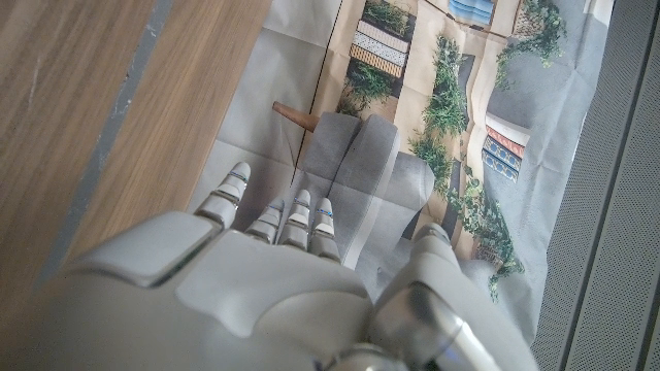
Can you tell how far the spot at pixel (347, 218) is from the camera?

52.1cm

Range to the spot at pixel (492, 27)?

61.6cm

The spot at pixel (265, 43) is less than 80cm from camera, true?

yes

Depth of the spot at pixel (416, 199) from the viewer?

50.9cm

What's the length of the vector from the spot at pixel (347, 218) to the spot at pixel (492, 27)?

62.0cm

What depth would a depth sensor at the camera report for the spot at pixel (253, 180)?

49.3cm

